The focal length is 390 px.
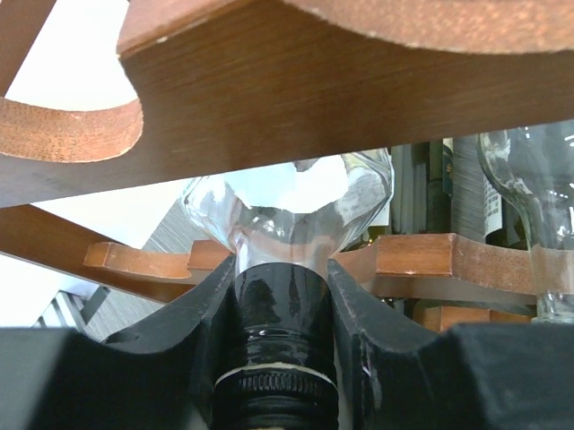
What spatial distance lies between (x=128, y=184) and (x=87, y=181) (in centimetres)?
1.3

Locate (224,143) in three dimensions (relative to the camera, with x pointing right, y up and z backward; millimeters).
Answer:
(-12, 14, -74)

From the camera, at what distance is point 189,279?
0.695 feet

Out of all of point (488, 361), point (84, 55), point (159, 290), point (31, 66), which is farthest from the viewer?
point (84, 55)

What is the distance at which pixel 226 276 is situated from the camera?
0.398ft

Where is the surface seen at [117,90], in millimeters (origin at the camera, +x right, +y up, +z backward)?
(-198, 146, -453)

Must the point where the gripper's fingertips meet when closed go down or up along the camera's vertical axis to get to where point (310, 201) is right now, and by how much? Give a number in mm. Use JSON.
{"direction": "up", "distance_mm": 24}

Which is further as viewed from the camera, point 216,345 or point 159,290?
point 159,290

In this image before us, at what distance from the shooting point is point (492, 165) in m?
0.133

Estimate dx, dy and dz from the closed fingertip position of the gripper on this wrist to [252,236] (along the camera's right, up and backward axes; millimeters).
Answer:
(-7, 14, 32)

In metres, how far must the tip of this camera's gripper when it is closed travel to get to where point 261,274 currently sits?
0.039

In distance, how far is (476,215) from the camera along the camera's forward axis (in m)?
0.236

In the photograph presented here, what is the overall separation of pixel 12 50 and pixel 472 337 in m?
0.266

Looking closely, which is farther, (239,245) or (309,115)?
(239,245)

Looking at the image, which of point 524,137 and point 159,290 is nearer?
point 524,137

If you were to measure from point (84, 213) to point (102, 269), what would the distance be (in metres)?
0.294

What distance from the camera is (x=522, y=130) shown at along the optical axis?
0.120 meters

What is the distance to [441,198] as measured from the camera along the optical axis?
24.2 centimetres

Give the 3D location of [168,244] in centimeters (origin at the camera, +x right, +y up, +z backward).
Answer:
(-13.6, -3.3, -44.3)

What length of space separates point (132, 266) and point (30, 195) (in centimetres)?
11.2

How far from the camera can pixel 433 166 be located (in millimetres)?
246

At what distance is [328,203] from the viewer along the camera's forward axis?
114 mm

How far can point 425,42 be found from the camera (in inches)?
1.77

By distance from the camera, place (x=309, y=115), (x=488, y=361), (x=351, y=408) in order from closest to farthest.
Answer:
(x=488, y=361) < (x=309, y=115) < (x=351, y=408)

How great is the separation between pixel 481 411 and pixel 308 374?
0.059 metres

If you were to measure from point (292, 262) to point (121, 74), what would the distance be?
1.392 ft

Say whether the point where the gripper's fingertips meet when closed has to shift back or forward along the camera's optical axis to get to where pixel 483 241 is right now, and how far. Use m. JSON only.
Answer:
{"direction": "forward", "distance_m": 0.076}
